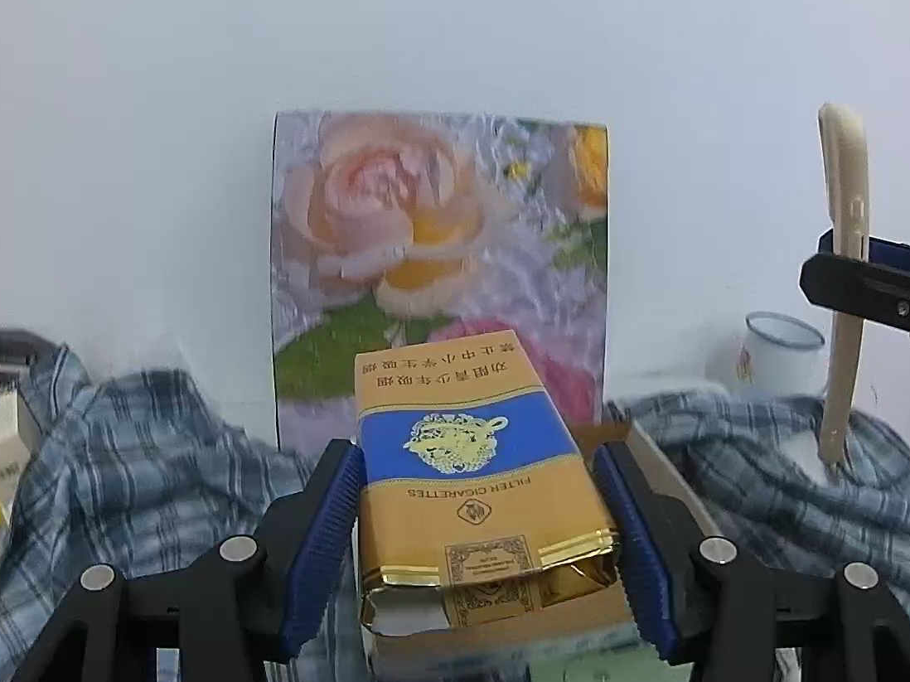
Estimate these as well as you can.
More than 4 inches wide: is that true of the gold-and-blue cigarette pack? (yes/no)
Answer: No
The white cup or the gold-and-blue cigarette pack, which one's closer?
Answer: gold-and-blue cigarette pack
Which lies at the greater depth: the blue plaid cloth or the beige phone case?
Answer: blue plaid cloth
